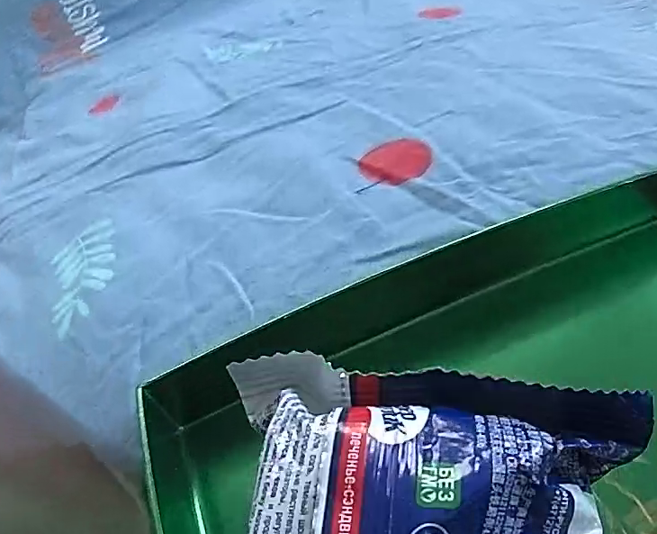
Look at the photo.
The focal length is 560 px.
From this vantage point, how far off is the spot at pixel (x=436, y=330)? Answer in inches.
8.8 in.
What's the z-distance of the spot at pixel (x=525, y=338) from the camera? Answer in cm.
20.9 cm.
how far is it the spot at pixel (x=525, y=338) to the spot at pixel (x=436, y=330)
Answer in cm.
3.7 cm.
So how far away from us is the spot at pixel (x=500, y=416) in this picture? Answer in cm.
9.0 cm.
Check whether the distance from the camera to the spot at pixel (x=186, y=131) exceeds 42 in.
No.
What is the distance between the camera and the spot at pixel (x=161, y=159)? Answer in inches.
16.4 in.
